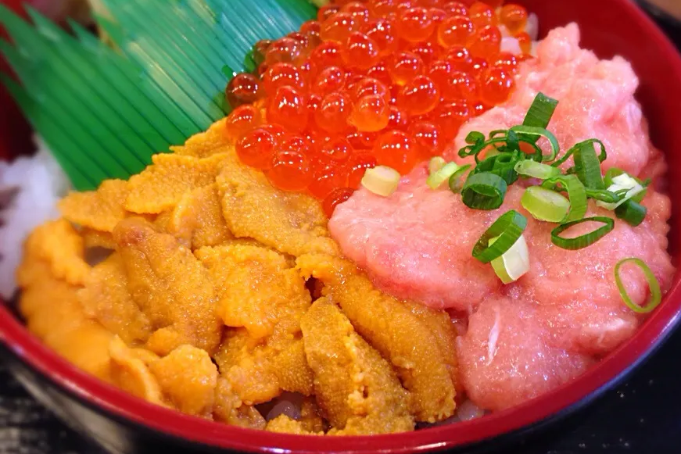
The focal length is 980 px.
true length of the chopped green onion located at (583,237) ... 11 mm
width of the pink tuna paste located at (557,277) in scene ... 59 mm
deeper object, the orange fish roe cluster located at (374,80) vs the chopped green onion located at (583,237) ... The orange fish roe cluster
